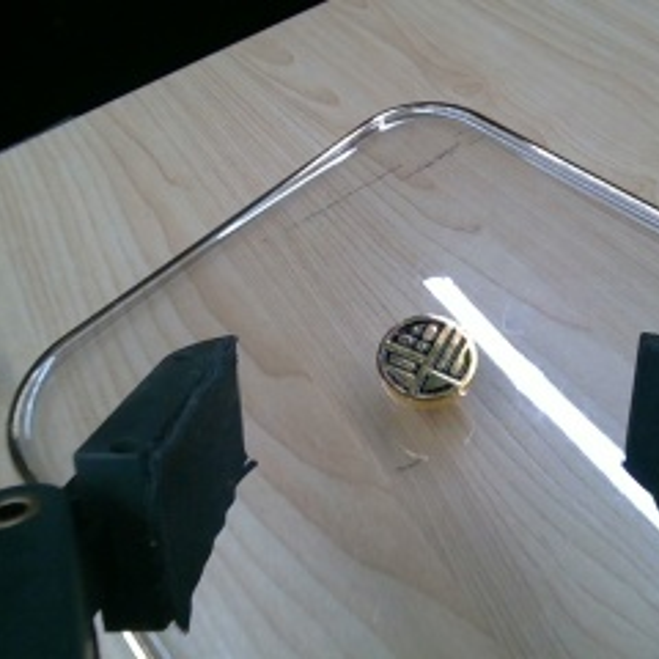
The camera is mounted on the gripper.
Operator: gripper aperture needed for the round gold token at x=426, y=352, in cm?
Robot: About 3.2 cm.
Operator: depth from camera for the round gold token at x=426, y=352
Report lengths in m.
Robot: The round gold token at x=426, y=352 sits about 0.195 m away.
